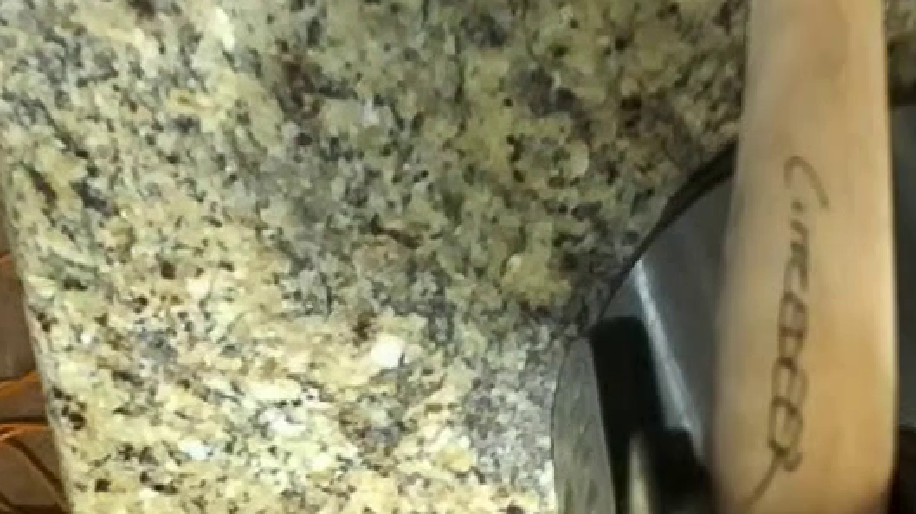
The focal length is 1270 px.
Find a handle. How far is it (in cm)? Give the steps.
Location: (804, 312)
Endpoints: (727, 238), (891, 246)
Size in pixels = √((891 - 727)² + (246 - 238)²) = 164 px
Real size ≈ 2.0 cm
Depth = focal length × real size / size in pixels = 1270 × 2.0 / 164 = 15.5 cm
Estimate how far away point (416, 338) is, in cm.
49.3
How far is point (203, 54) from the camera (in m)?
0.411
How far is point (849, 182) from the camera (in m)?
0.158
